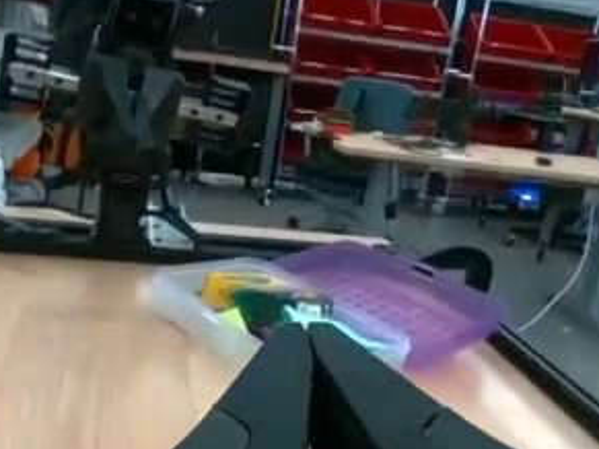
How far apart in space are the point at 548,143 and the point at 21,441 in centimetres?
418.8

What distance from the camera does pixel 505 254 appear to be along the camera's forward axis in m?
4.263

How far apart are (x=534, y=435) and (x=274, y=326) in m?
0.211

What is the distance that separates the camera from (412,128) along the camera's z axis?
3518mm

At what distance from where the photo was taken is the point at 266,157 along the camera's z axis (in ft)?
15.025

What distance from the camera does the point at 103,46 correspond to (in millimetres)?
473

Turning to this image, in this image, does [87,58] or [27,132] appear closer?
[87,58]

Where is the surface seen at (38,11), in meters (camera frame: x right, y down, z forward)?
(-1.169, -0.951, 2.880)

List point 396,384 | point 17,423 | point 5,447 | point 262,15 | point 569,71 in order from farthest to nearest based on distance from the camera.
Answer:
point 569,71, point 262,15, point 17,423, point 5,447, point 396,384

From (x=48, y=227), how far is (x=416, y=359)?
436 millimetres

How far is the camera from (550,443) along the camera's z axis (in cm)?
49.9

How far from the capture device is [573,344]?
3.031 m

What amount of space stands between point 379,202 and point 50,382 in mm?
2724

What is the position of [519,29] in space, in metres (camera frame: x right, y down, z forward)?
(1.481, -1.323, 4.697)

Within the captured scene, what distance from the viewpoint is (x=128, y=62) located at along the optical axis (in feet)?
1.540

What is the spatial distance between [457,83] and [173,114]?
13.676ft

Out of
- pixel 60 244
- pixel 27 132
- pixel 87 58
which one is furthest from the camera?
pixel 27 132

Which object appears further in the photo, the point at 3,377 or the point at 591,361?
the point at 591,361

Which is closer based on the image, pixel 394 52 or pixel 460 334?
pixel 460 334

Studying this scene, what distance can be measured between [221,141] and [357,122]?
2.989m

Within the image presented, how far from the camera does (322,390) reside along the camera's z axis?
0.085 m

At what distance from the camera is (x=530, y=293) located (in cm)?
359.8

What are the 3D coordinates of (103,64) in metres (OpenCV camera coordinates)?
(-0.136, -0.110, 0.450)
